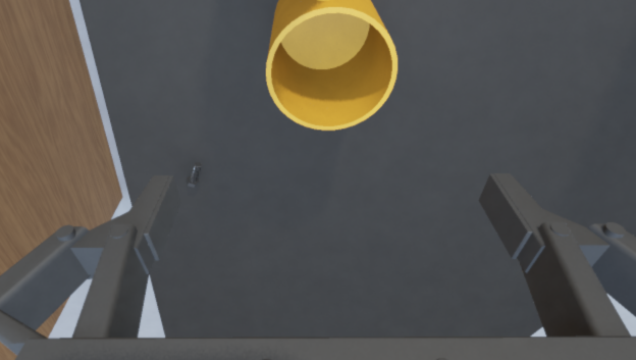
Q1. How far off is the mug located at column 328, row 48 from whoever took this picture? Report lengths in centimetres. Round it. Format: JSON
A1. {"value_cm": 28}

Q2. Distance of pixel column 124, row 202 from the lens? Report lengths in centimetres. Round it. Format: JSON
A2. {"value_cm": 126}

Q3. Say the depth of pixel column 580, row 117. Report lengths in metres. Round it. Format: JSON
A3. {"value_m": 0.35}

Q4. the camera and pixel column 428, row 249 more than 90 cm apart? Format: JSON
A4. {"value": false}

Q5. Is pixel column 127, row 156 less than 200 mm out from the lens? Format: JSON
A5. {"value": false}

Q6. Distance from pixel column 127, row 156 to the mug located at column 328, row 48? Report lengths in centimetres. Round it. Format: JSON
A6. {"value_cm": 24}

